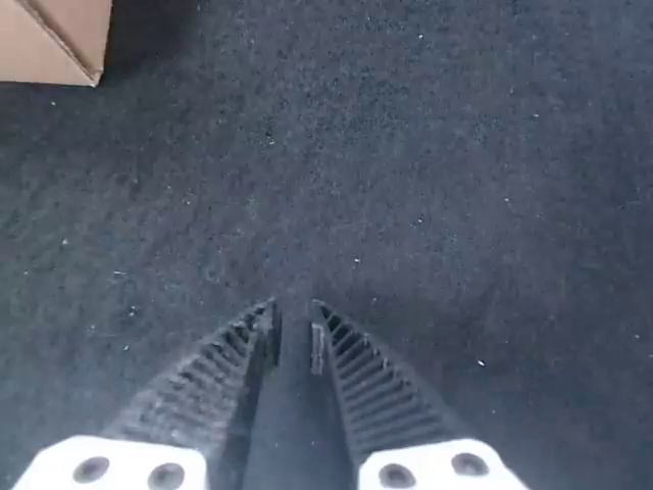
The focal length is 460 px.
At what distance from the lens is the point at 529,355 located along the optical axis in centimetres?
15.4

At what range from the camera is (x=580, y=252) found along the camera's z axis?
0.16m

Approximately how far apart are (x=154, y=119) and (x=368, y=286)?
0.322ft

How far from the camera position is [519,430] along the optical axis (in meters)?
0.15

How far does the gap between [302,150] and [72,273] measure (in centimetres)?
9.1

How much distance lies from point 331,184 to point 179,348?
0.252 feet

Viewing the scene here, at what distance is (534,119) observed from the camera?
166 millimetres

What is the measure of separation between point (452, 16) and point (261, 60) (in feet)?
0.24

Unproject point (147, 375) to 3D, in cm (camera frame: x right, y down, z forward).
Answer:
(-5.8, 4.5, 15.6)

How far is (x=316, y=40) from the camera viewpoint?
17.3 centimetres

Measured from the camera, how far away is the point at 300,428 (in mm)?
152

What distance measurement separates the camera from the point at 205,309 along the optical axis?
0.16 metres

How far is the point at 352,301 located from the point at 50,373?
0.345ft

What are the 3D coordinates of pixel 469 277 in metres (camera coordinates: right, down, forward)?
(0.051, 0.013, 0.158)

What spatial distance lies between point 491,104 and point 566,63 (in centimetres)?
3.2

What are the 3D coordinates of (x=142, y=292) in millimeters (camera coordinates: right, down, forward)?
(-61, 18, 160)

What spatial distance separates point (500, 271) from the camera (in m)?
0.16

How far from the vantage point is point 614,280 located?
0.516 ft
